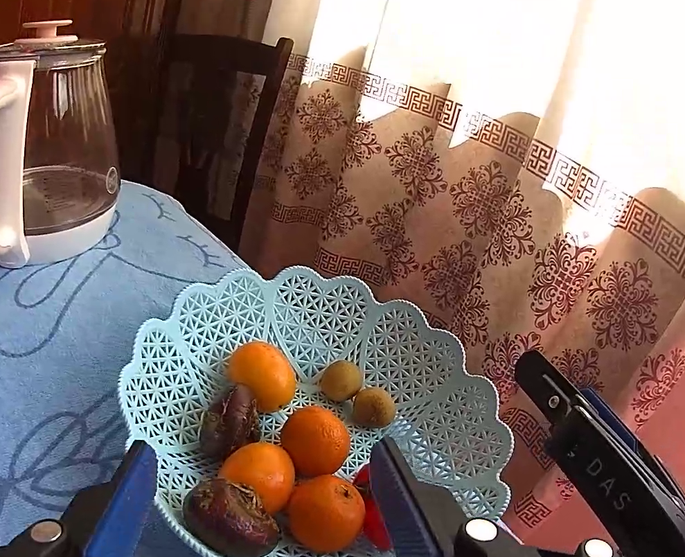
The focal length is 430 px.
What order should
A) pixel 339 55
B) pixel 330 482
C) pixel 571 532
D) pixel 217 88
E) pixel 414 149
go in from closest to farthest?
1. pixel 330 482
2. pixel 571 532
3. pixel 414 149
4. pixel 339 55
5. pixel 217 88

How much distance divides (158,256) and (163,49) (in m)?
1.02

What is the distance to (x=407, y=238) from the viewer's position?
2.515 feet

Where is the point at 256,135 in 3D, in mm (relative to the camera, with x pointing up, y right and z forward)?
(381, -212, 1065)

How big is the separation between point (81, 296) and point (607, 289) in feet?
2.15

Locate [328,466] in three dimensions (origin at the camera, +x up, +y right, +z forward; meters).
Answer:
(-0.094, -0.005, 0.201)

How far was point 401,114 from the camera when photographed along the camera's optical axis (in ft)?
2.62

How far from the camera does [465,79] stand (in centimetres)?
62.5

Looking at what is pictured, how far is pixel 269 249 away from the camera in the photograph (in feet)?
3.79

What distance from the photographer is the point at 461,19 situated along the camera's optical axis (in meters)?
0.67

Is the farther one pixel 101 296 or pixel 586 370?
pixel 586 370

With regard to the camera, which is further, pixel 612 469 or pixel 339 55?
pixel 339 55

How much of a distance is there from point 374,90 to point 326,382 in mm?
685

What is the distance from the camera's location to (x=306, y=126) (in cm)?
102.4

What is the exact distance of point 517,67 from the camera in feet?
1.99

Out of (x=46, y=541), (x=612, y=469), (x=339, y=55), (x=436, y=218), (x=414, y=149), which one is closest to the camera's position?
(x=46, y=541)

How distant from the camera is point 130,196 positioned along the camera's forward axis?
0.43m

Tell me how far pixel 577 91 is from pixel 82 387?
644 mm

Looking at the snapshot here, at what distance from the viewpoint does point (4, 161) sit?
0.23 metres

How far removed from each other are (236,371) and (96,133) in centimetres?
24.0

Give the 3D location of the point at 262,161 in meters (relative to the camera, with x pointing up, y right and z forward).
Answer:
(0.343, -0.222, 1.194)

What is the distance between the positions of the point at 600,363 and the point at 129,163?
1.93m

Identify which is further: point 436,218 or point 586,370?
point 436,218
